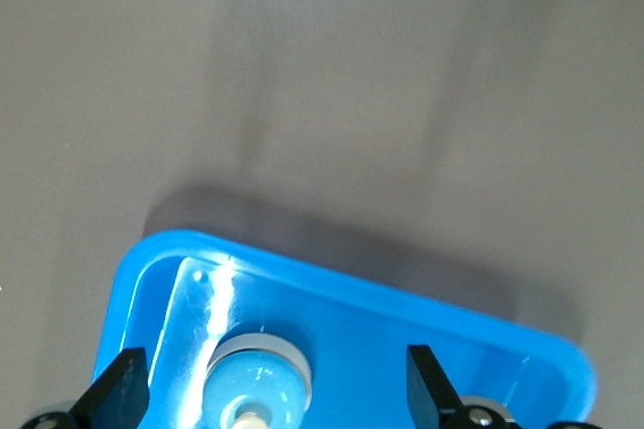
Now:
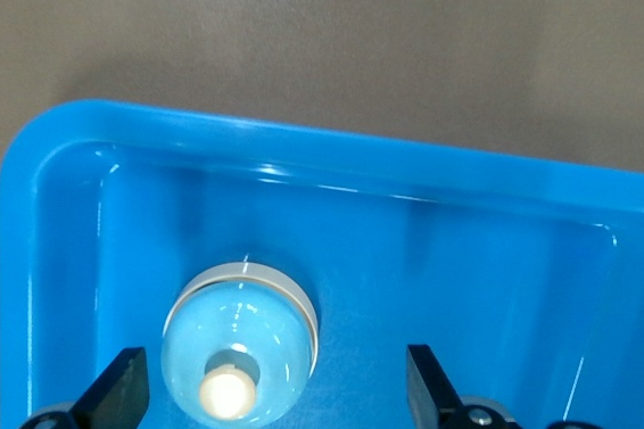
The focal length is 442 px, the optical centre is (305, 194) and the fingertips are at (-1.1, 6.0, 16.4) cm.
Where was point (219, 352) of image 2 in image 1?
[245, 403]
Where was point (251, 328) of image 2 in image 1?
[267, 386]
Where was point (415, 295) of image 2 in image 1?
[381, 368]
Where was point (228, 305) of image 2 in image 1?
[252, 368]
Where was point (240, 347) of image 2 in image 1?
[259, 400]
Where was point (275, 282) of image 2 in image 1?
[284, 352]
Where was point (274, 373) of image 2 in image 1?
[280, 418]
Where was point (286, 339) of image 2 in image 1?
[289, 394]
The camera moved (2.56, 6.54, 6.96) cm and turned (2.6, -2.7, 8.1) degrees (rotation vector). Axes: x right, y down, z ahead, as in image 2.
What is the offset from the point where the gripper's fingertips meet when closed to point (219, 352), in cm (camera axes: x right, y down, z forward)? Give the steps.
In image 1: (245, 403)
Lens distortion: small
Without the rotation = (245, 403) rotated by (-2.6, 2.7, -8.1) degrees = (297, 432)
Disparity in y = 432 - 352 = 80 px
Pixels from centre = 432 - 194 = 238 px
Depth = (focal length × move down - pixels from centre × move ahead) / disparity = (442 × 6.54 - 238 × 6.96) / 80 = (2890.68 - 1656.48) / 80 = 1234.2 / 80 = 15.4 cm
Right of the camera = (x - centre x) × depth / focal length = (219 - 305) × 15.4 / 442 = -3.0 cm
Down from the camera = (y - centre y) × depth / focal length = (352 - 194) × 15.4 / 442 = 5.5 cm
Offset = (right, down, depth) - fingertips = (-3.0, 5.5, 15.4) - (-1.1, 6.0, 16.4) = (-1.9, -0.5, -1.0) cm
Between the fingers? yes
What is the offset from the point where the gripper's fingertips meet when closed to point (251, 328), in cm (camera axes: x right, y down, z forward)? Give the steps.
In image 1: (267, 386)
Lens distortion: small
Without the rotation = (267, 386) rotated by (-2.6, 2.7, -8.1) degrees = (317, 412)
Disparity in y = 412 - 328 = 84 px
Pixels from centre = 412 - 194 = 218 px
Depth = (focal length × move down - pixels from centre × move ahead) / disparity = (442 × 6.54 - 218 × 6.96) / 84 = (2890.68 - 1517.28) / 84 = 1373.4 / 84 = 16.4 cm
Right of the camera = (x - centre x) × depth / focal length = (251 - 305) × 16.4 / 442 = -2.0 cm
Down from the camera = (y - centre y) × depth / focal length = (328 - 194) × 16.4 / 442 = 5.0 cm
Offset = (right, down, depth) - fingertips = (-2.0, 5.0, 16.4) - (-1.1, 6.0, 16.4) = (-0.9, -1.0, 0.0) cm
Between the fingers? maybe
